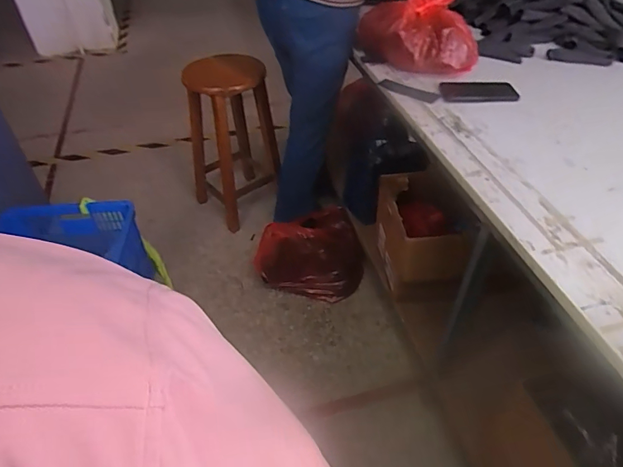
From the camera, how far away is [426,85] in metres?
1.082

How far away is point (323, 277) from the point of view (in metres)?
1.550

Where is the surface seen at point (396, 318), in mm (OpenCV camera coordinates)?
(286, 286, 1490)

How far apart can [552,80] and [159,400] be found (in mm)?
1216

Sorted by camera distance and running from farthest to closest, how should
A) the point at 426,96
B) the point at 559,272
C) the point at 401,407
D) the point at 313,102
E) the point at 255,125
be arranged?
the point at 255,125 → the point at 313,102 → the point at 401,407 → the point at 426,96 → the point at 559,272

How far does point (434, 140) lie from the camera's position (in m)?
0.916

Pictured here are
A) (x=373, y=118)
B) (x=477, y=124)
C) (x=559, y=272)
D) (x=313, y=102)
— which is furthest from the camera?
(x=373, y=118)

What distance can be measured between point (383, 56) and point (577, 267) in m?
0.772

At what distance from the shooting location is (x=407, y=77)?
1119 millimetres

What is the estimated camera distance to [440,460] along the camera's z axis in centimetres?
107.2

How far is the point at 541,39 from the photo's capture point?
1.268 metres

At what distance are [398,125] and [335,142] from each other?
0.932 ft

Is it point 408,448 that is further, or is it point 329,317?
point 329,317

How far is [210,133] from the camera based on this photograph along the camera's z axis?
8.519 ft

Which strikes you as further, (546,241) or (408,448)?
(408,448)

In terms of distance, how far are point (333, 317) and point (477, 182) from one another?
89.9 centimetres

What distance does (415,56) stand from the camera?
3.559 feet

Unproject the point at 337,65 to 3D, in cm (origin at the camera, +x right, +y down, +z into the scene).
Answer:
(7.7, -49.6, 131.4)

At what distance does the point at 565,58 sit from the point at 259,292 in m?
1.185

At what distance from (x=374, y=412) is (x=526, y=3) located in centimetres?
124.4

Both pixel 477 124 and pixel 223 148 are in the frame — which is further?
pixel 223 148

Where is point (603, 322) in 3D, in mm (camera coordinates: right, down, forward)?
(372, 112, 565)

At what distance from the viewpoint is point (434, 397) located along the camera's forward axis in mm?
1176
